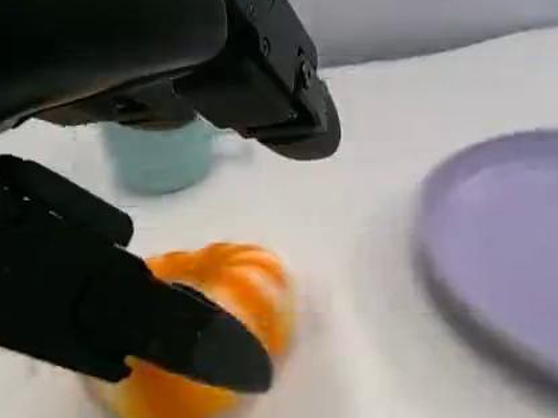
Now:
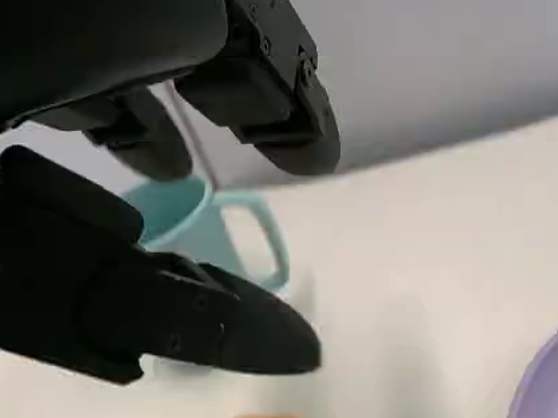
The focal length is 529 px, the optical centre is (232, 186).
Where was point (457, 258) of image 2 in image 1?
[368, 122]
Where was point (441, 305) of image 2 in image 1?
[358, 149]
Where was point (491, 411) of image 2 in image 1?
[401, 207]
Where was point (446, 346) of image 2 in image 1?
[365, 172]
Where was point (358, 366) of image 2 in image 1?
[297, 186]
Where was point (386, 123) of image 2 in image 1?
[309, 23]
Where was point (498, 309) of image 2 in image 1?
[401, 151]
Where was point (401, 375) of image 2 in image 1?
[332, 190]
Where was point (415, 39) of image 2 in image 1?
out of view
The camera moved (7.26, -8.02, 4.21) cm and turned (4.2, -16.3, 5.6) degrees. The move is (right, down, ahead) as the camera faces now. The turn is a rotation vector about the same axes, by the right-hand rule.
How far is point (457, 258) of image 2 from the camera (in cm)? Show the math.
Same point in image 1: (368, 122)
Lens distortion: small
With the camera's turn undone = (368, 122) rotated by (-4.2, 16.3, -5.6) degrees = (538, 133)
Disparity in y = 133 − 258 = -125 px
Pixels from centre = 133 − 186 = -53 px
Depth = (focal length × move down − pixels from centre × move ahead) / disparity = (529 × (-8.02) − (-53) × 4.21) / (-125) = (-4242.58 − (-223.13)) / (-125) = -4019.45 / (-125) = 32.2 cm
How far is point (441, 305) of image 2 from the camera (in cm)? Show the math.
Same point in image 1: (358, 149)
Lens distortion: small
With the camera's turn undone = (358, 149) rotated by (-4.2, 16.3, -5.6) degrees = (530, 165)
Disparity in y = 165 − 305 = -140 px
Pixels from centre = 165 − 186 = -21 px
Depth = (focal length × move down − pixels from centre × move ahead) / disparity = (529 × (-8.02) − (-21) × 4.21) / (-140) = (-4242.58 − (-88.41)) / (-140) = -4154.17 / (-140) = 29.7 cm
